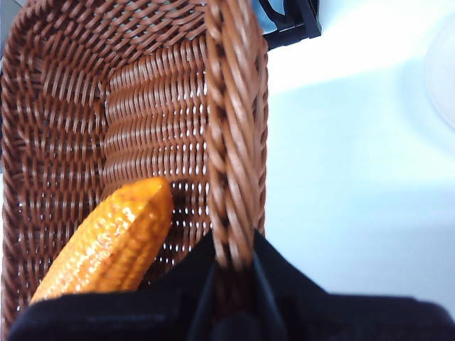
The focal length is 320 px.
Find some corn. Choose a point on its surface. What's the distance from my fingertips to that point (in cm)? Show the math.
Where the fingertips would meet: pixel (235, 246), depth ~ 12.3 cm
Corn: pixel (114, 241), depth ~ 15.8 cm
Forward = object depth - fingertip depth = 15.8 - 12.3 = 3.5 cm
Right of the fingertips ~ -6.0 cm
Down from the fingertips ~ 0.6 cm
Total distance = sqrt(forward**2 + right**2 + down**2) = sqrt(3.5**2 + (-6.0)**2 + 0.6**2) = 7.0 cm
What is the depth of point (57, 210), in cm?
22.2
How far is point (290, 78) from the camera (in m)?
0.427
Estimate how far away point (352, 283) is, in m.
0.282
